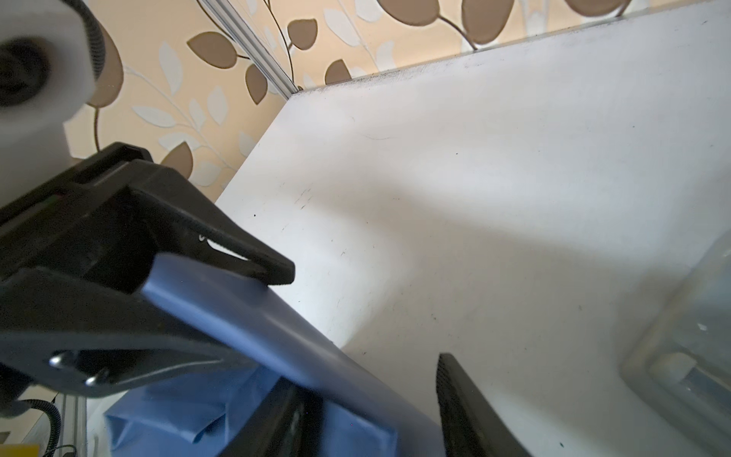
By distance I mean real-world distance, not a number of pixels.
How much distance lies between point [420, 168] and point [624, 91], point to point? ~18.9 centimetres
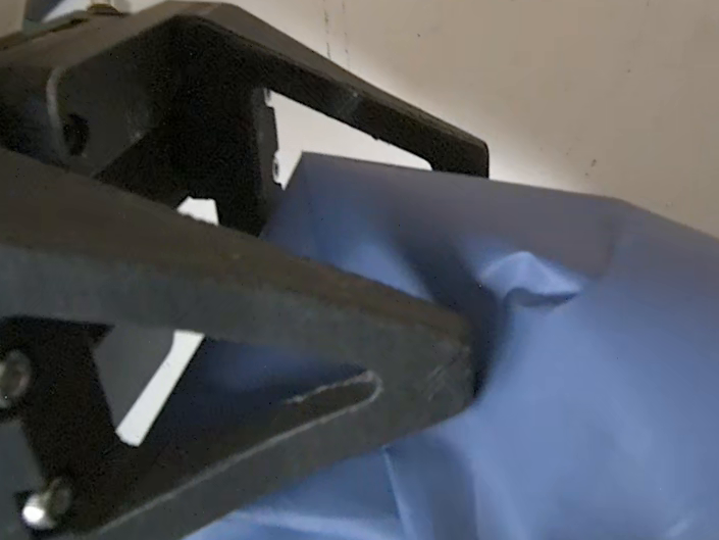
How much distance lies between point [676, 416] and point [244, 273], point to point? ~6.4 centimetres
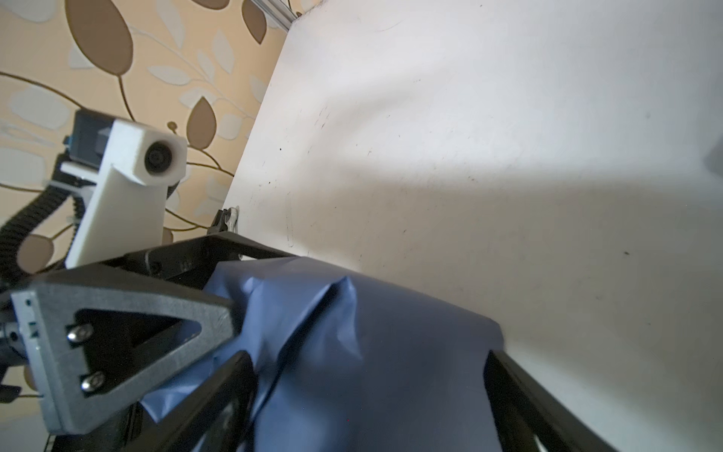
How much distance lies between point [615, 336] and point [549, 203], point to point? ~7.2 centimetres
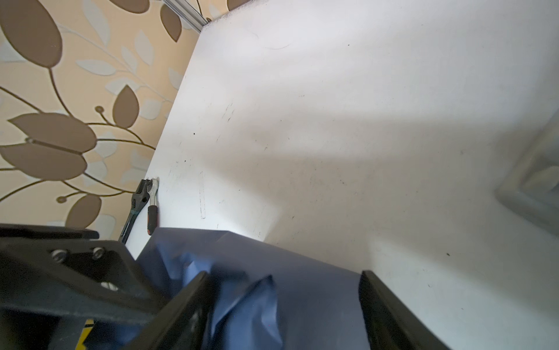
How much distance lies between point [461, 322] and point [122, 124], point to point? ~75.9 centimetres
